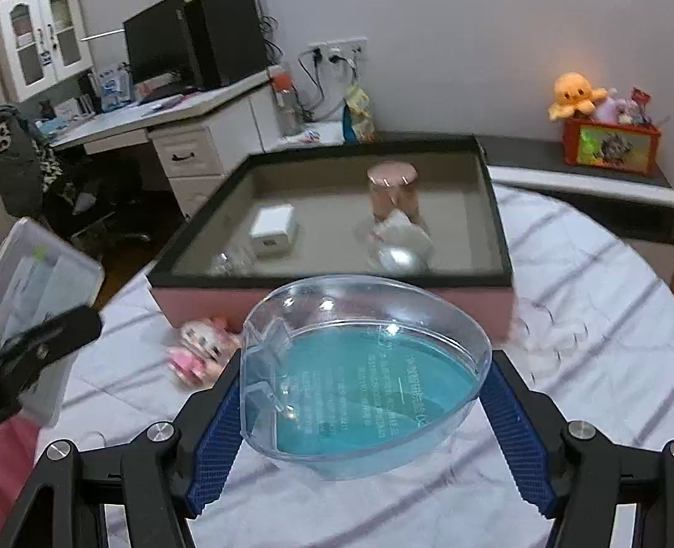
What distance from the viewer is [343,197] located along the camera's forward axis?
0.426 metres

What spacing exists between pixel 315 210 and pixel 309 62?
1225mm

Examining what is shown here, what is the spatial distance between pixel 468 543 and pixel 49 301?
23.8 centimetres

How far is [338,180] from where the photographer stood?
1.453 feet

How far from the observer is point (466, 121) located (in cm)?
128.2

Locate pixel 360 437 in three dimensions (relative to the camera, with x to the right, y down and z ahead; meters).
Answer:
(0.006, 0.045, 0.097)

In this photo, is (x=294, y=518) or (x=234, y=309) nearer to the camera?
(x=294, y=518)

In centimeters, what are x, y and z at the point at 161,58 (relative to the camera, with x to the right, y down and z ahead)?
(-83.2, -97.4, 141.6)

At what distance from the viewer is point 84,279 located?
0.543 ft

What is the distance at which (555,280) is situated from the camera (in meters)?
0.268

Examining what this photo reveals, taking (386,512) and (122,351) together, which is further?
(122,351)

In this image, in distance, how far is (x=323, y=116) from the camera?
1492 mm

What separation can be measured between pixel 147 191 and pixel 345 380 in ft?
8.421

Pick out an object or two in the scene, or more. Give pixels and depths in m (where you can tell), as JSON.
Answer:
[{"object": "striped bed", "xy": [590, 366], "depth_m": 0.204}, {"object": "heart-shaped clear box", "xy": [366, 373]}, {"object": "pink tray", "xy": [338, 212], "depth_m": 0.405}, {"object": "copper cup", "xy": [393, 191], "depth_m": 0.339}]

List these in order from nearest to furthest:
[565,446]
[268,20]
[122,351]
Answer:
[565,446]
[122,351]
[268,20]

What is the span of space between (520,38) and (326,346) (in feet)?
4.446

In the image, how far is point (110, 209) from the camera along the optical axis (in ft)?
5.457

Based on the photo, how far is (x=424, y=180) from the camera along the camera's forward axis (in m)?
0.415
